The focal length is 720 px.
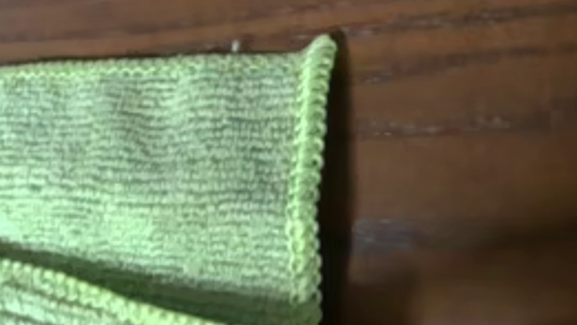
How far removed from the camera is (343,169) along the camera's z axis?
0.12m

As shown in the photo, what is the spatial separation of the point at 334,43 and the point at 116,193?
4.8 centimetres

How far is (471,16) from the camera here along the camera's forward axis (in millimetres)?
112

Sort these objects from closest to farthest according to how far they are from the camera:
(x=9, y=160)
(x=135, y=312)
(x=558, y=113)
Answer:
(x=558, y=113) → (x=135, y=312) → (x=9, y=160)

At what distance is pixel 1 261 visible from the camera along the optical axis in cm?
14.1

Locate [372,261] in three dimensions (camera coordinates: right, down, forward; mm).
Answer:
(13, 16, 113)

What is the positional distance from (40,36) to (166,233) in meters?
0.06

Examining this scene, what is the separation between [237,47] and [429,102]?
1.49 inches

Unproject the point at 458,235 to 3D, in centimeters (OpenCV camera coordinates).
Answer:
(2.6, 1.1, 10.7)

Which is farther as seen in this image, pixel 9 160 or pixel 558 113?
pixel 9 160

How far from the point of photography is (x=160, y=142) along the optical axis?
12.9 centimetres

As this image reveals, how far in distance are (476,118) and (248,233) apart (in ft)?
0.13

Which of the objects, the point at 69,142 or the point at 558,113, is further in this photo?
the point at 69,142

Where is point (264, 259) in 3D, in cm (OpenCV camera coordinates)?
(-0.4, 1.6, 11.6)

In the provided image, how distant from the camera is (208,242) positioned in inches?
4.76

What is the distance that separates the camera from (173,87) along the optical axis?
13.1 cm

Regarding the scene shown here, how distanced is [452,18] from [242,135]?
39 millimetres

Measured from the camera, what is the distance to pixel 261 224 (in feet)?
0.38

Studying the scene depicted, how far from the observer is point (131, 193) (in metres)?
0.13

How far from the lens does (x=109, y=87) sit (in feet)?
0.45

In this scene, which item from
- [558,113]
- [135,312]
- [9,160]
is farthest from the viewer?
[9,160]

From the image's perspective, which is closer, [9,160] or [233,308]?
[233,308]
